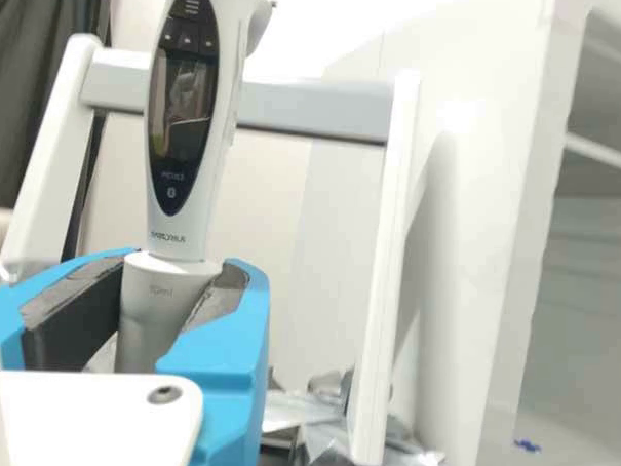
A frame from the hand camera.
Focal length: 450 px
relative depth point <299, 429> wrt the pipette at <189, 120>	22.2 centimeters
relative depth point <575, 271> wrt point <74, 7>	-57.6 centimeters
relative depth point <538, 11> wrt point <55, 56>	-83.1 centimeters
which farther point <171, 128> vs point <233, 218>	point <233, 218>
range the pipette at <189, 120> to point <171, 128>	0.5 centimeters
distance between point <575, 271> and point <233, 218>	80.0 centimeters
